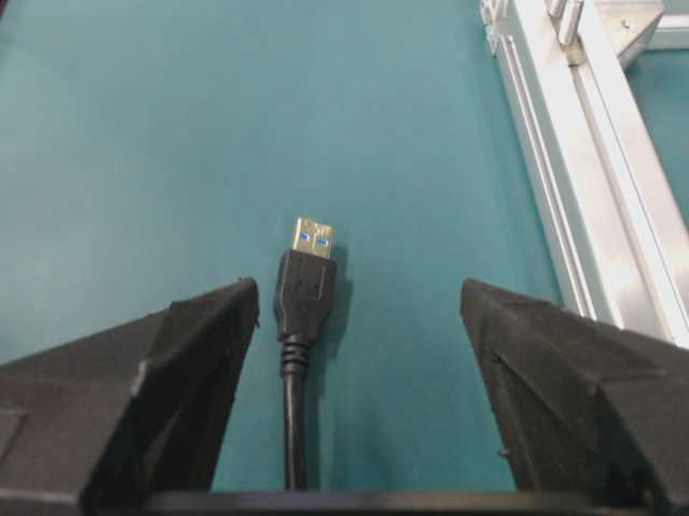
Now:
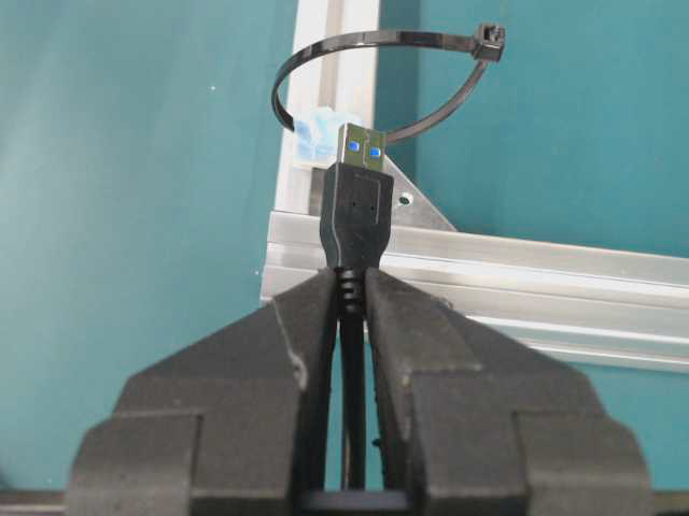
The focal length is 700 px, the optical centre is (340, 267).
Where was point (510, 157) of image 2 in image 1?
out of view
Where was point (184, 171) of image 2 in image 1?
out of view
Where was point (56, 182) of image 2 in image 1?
out of view
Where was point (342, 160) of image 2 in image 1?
moved
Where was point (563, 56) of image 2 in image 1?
out of view
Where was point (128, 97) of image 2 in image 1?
out of view
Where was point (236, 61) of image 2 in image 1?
out of view
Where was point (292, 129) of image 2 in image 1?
out of view
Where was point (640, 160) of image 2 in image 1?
out of view
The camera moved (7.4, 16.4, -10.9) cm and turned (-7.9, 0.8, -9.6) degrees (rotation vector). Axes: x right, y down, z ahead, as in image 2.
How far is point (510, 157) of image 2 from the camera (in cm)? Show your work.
Match in image 1: out of view, so can't triangulate
Estimated depth ≈ 26.3 cm
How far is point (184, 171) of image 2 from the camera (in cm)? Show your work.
Match in image 1: out of view, so can't triangulate
Estimated depth ≈ 24.6 cm
